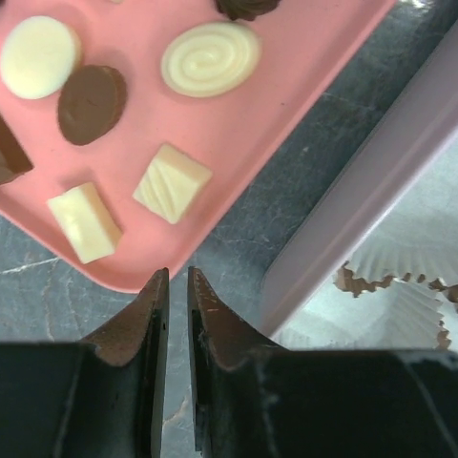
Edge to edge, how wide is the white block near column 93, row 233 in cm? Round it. 2
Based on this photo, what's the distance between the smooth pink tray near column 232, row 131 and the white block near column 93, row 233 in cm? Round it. 8
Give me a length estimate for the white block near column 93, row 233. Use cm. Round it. 4
